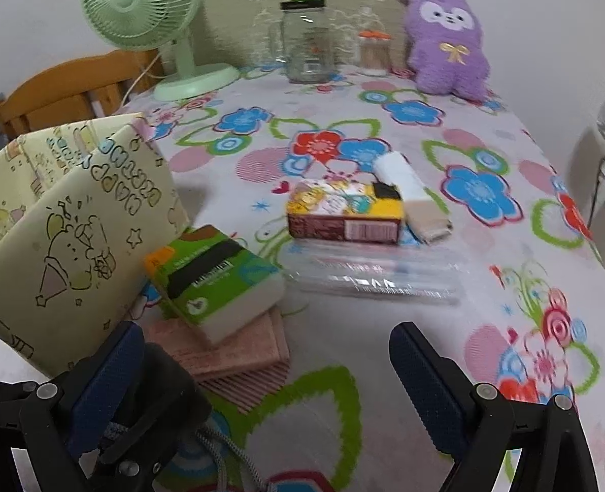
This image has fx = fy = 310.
Seen from the camera, the tablecloth near 370,398 lies at a depth of 5.5 inches.
The nearer to the camera, of the snack carton near 345,215 and the folded pink cloth near 238,352, is the folded pink cloth.
A straight line from point 397,119 to the rolled white-and-beige cloth near 411,200 would be 6.9 inches long.
Behind the rolled white-and-beige cloth near 411,200, at a greater camera distance, sits the purple plush toy near 446,42, by 5.7 inches.
The distance from the folded pink cloth near 238,352 to the snack carton near 345,215 is 3.7 inches.
From the camera's viewpoint, the farther of point 266,446 and the green tissue pack near 213,281 is the green tissue pack near 213,281.
In this image, the depth of point 232,428 is roughly 5.1 inches.
The camera sees point 60,51 at a depth of 22.3 inches.
